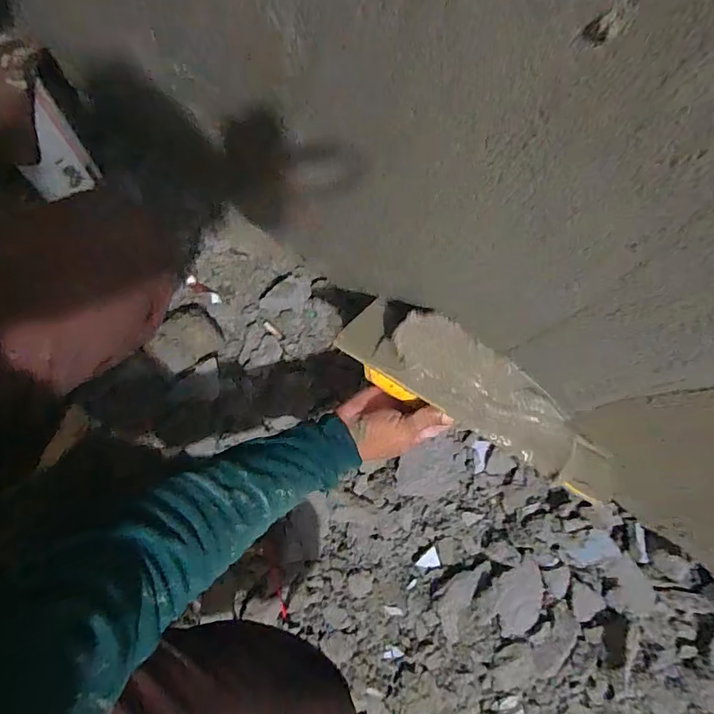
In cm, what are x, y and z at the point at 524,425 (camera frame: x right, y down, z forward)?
(16.0, 6.5, 43.8)

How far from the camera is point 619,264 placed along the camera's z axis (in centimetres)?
24.9

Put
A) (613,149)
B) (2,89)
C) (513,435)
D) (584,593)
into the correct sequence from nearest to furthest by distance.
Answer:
(613,149)
(513,435)
(2,89)
(584,593)

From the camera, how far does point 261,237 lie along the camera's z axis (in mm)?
694

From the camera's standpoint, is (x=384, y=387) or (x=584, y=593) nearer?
(x=384, y=387)

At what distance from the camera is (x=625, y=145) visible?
7.43 inches

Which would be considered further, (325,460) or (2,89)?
(2,89)

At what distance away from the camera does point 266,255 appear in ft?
2.288

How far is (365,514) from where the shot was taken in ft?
1.993

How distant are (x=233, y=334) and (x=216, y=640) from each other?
0.409 m

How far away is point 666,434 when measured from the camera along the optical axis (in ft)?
2.363

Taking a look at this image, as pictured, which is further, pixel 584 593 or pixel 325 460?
pixel 584 593

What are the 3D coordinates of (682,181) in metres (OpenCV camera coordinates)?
(0.131, -0.071, 0.184)

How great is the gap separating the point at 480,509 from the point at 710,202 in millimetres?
506

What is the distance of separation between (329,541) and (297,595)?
8.2 cm

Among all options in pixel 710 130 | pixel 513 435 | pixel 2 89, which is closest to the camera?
pixel 710 130

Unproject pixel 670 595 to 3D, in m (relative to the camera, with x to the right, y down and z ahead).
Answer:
(0.404, 0.307, 0.598)

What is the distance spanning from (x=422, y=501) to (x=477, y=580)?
11.5 cm

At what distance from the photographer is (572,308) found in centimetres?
31.2

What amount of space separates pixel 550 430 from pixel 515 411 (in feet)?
0.114

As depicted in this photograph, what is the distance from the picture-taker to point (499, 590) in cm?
57.3

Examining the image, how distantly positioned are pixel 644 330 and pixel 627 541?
0.440 meters

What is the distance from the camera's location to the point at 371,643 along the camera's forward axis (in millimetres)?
580
